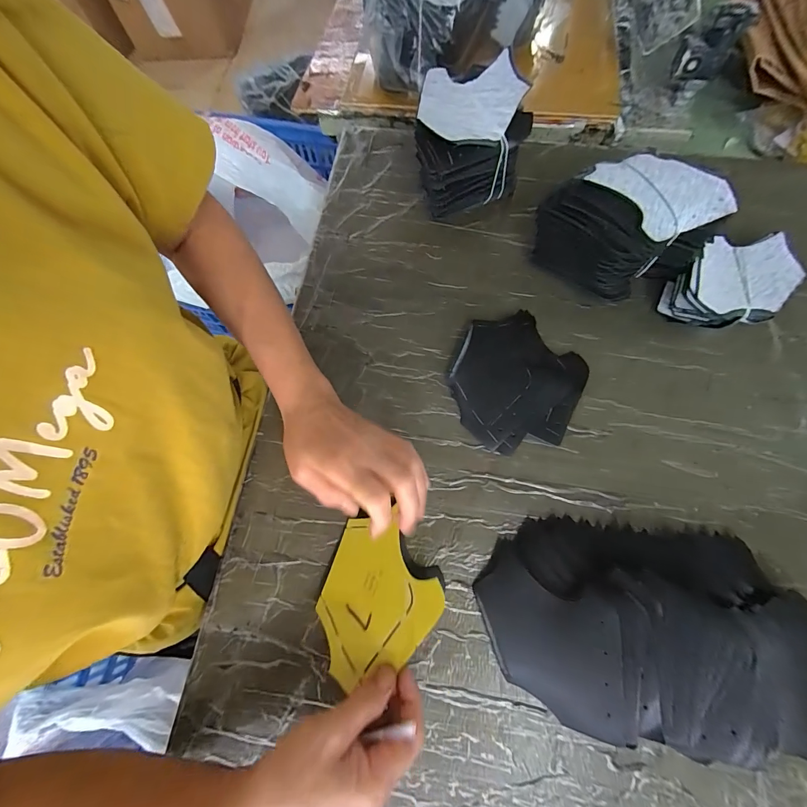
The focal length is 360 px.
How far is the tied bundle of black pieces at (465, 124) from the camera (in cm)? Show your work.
Edges: (441, 68), (441, 219)
Actual size ≈ 17.4 cm
Apparent size = 219 - 68 = 151 px
Distance = focal length * actual size / apparent size = 360 * 17.4 / 151 = 41.5 cm
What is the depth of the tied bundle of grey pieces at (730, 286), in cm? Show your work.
Edges: (664, 287), (804, 278)
Actual size ≈ 15.4 cm
Apparent size = sqrt((804 - 664)^2 + (287 - 278)^2) = 140 px
Distance = focal length * actual size / apparent size = 360 * 15.4 / 140 = 39.6 cm
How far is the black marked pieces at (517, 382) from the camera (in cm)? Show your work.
Edges: (512, 313), (511, 453)
Actual size ≈ 14.9 cm
Apparent size = sqrt((512 - 511)^2 + (453 - 313)^2) = 140 px
Distance = focal length * actual size / apparent size = 360 * 14.9 / 140 = 38.3 cm
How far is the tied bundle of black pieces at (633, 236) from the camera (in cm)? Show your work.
Edges: (536, 265), (725, 179)
Actual size ≈ 21.9 cm
Apparent size = sqrt((725 - 536)^2 + (265 - 179)^2) = 208 px
Distance = focal length * actual size / apparent size = 360 * 21.9 / 208 = 37.9 cm
